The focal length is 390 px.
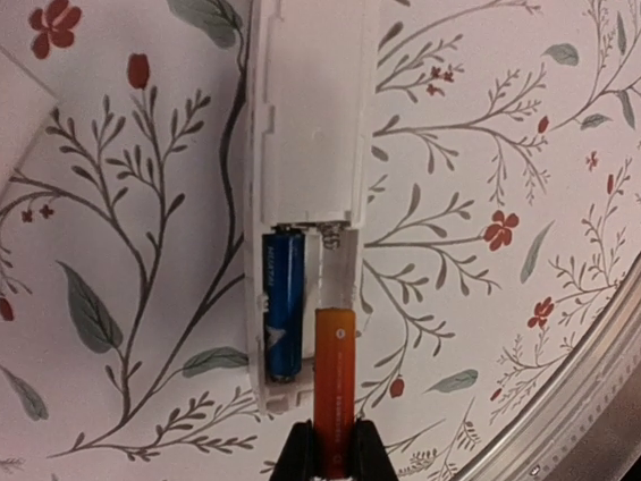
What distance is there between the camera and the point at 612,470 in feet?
1.213

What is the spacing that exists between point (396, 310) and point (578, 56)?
140 mm

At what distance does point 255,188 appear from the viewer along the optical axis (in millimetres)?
86

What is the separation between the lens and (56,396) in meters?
0.105

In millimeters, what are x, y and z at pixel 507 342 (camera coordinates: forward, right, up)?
(168, 90, -49)

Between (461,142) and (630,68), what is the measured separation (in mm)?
135

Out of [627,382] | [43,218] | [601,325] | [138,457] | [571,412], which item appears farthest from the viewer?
[627,382]

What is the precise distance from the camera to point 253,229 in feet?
0.294

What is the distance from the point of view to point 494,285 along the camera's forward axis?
0.153m

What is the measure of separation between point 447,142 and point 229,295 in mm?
88

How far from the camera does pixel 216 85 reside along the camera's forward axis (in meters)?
0.096

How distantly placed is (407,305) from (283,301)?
0.061 metres

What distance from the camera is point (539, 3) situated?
0.120m

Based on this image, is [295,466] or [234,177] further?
[234,177]

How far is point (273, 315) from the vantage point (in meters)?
0.097

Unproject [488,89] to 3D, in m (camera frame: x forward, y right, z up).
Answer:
(0.124, 0.060, 0.055)

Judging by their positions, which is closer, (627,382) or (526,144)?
(526,144)

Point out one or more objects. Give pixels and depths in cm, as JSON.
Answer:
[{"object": "remote", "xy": [313, 85], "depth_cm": 8.2}, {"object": "orange battery", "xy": [334, 369], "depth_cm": 8.8}]
